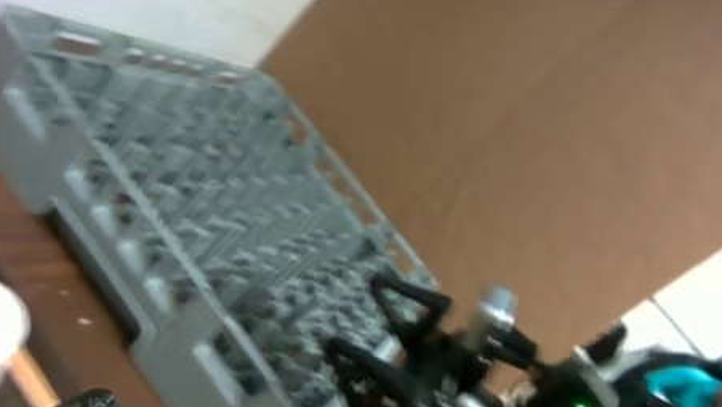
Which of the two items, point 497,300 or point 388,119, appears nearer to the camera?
point 497,300

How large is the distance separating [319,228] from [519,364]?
44.5 cm

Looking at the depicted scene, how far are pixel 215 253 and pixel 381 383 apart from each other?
0.287 meters

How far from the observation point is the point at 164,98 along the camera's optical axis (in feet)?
2.263

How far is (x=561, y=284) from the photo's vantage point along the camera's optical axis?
0.939 metres

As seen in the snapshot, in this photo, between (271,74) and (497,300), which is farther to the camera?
(271,74)

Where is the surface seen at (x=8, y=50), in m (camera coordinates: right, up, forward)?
(-0.308, 0.133, 0.465)

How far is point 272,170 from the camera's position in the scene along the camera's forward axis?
775 mm

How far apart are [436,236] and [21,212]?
0.709 metres

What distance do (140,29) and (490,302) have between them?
0.678 meters

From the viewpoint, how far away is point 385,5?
102.0 centimetres

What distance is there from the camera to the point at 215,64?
0.778 metres

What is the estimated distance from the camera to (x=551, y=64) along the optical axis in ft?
3.042

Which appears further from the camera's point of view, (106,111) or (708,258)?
(708,258)

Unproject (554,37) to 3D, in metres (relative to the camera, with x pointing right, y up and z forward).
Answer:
(0.340, 0.290, 0.922)

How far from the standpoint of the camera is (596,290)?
918 mm

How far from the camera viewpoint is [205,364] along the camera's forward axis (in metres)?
0.423
